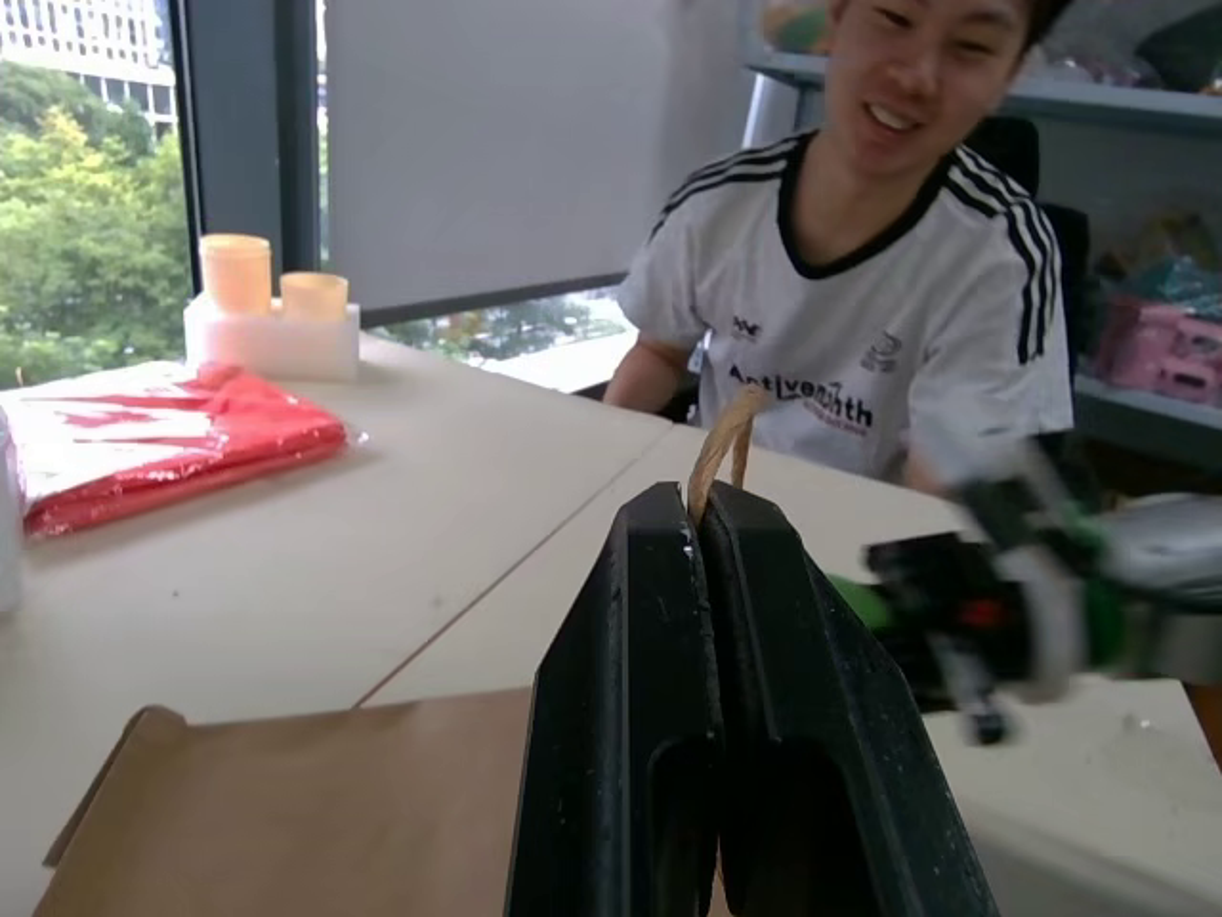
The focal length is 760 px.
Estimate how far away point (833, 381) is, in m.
0.822
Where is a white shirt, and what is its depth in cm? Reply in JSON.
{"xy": [879, 289], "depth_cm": 75.9}
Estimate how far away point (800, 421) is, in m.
0.866
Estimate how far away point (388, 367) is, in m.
0.785
